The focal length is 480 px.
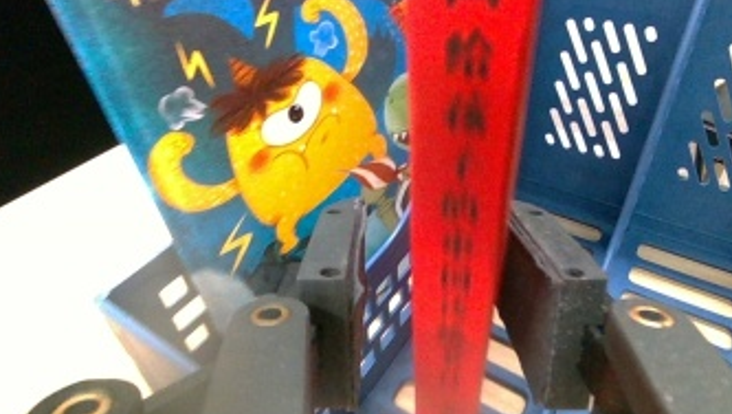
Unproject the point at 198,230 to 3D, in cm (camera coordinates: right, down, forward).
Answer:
(-7.1, 1.0, 20.7)

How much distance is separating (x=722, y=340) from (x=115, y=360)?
337 millimetres

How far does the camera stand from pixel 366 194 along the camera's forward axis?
0.861ft

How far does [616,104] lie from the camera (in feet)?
0.93

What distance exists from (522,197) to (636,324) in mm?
293

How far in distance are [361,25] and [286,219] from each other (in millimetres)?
100

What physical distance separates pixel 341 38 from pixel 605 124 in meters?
0.18

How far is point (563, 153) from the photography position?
320mm

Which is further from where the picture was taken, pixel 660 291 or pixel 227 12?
pixel 660 291

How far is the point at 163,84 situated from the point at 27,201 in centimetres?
30.1

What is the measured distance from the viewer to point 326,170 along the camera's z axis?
24.2 cm

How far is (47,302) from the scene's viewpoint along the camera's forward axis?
1.024 ft

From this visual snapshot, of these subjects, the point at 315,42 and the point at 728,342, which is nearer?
the point at 315,42

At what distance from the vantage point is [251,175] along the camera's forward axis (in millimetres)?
216

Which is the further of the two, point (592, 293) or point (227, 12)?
point (227, 12)

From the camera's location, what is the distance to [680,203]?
291 millimetres

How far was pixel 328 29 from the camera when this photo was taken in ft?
0.72

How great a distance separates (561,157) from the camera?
32.2 centimetres

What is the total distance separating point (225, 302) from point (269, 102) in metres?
0.09

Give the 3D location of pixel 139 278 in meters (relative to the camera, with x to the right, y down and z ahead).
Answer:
(-0.096, 0.030, 0.206)

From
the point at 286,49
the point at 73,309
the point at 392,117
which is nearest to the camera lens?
the point at 286,49

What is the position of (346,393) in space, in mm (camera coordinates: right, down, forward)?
(-3, 32, 81)

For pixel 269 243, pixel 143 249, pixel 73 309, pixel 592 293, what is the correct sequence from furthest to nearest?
pixel 143 249, pixel 73 309, pixel 269 243, pixel 592 293
